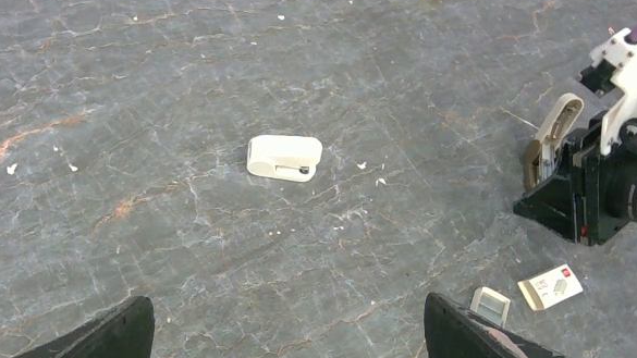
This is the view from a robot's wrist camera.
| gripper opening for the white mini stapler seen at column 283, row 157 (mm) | 41 |
